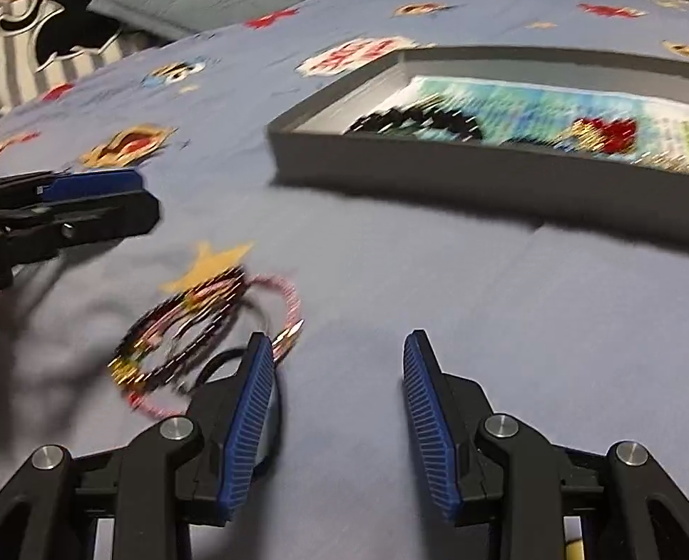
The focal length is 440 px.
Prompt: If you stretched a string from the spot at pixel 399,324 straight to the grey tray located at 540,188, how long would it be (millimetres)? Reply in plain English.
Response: About 85 mm apart.

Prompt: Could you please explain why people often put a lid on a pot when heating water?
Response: A lid keeps the heat in, so the water boils faster.

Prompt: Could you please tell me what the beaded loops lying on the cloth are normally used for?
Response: Wearing around the wrist

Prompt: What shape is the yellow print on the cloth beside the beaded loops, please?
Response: A star

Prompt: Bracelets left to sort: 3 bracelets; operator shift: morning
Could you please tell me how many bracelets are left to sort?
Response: There are 3 bracelets left to sort.

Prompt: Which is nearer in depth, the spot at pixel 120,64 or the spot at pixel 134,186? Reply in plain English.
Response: The spot at pixel 134,186, by the look of it.

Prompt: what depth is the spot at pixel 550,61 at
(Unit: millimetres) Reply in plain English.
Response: Roughly 285 mm.

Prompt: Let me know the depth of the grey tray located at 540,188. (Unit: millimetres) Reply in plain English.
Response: Depth: 172 mm.

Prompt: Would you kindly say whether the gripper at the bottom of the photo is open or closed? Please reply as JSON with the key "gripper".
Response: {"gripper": "open"}

